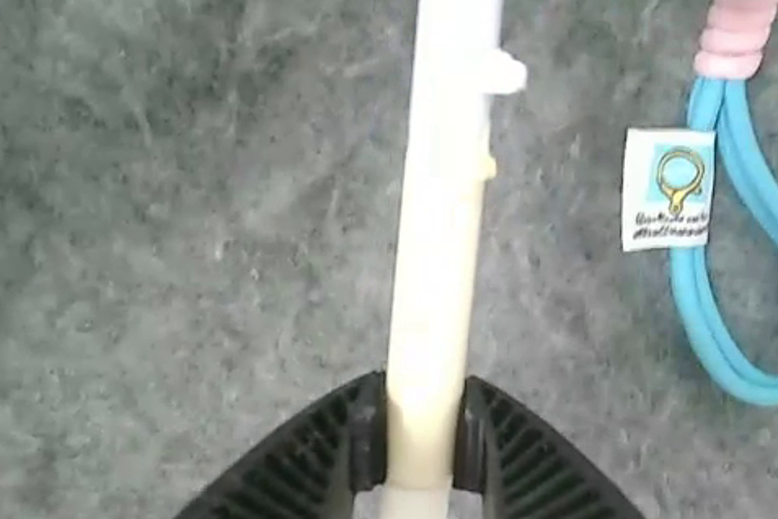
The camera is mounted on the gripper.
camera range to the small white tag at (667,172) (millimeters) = 191
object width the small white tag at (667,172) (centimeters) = 2.4
